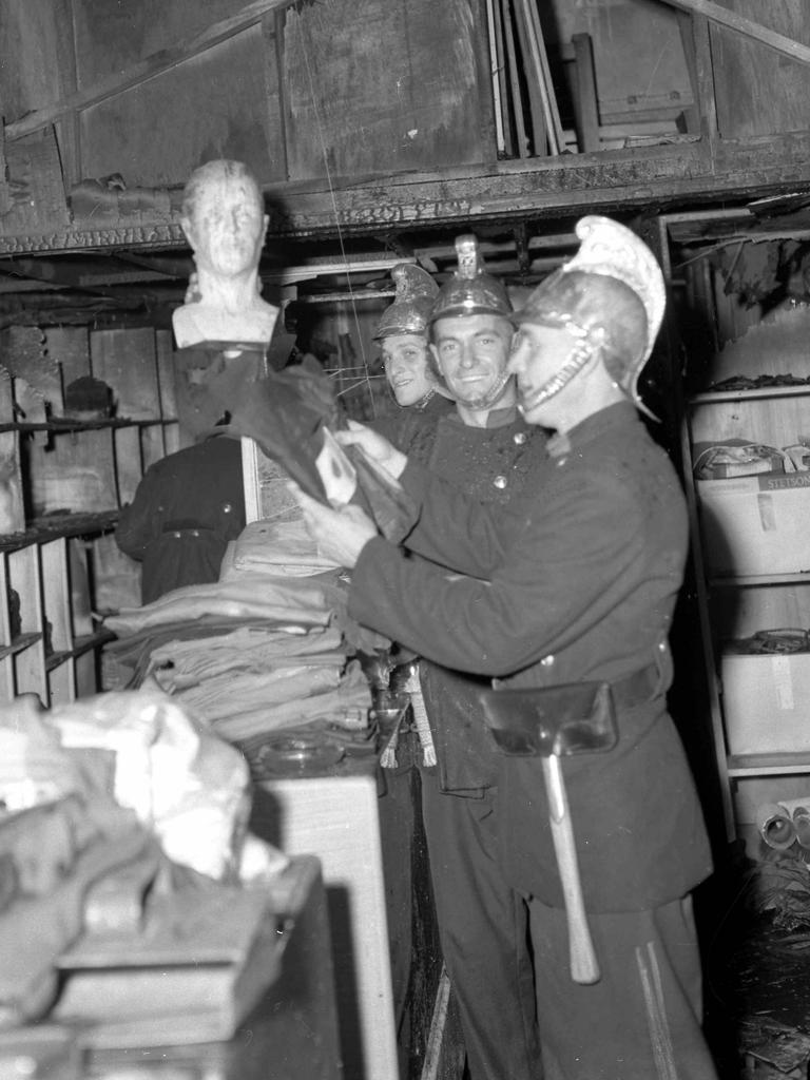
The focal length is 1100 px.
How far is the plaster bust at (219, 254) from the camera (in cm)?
202.7
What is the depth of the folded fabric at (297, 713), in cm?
224.2
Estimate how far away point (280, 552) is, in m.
2.570
